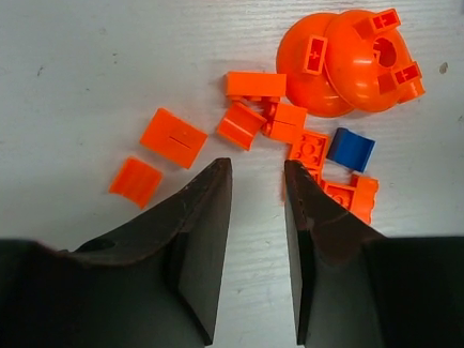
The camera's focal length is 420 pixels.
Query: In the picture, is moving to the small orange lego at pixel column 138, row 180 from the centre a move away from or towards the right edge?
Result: away from
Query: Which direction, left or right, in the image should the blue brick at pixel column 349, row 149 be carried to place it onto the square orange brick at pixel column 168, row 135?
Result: left
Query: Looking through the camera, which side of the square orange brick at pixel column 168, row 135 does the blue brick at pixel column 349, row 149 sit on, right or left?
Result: right
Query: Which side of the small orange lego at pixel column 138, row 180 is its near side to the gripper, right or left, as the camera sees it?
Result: right
